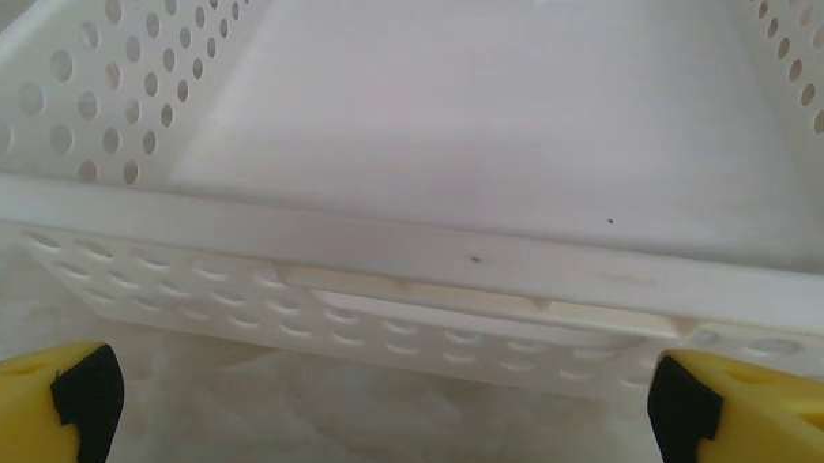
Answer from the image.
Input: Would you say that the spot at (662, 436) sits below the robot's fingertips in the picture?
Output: yes
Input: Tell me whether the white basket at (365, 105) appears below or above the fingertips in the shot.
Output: above
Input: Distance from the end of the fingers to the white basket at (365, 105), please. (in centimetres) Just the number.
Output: 15.2
